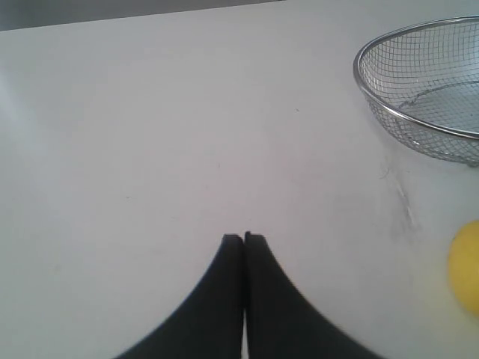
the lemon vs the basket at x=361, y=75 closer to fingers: the lemon
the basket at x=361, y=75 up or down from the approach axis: up
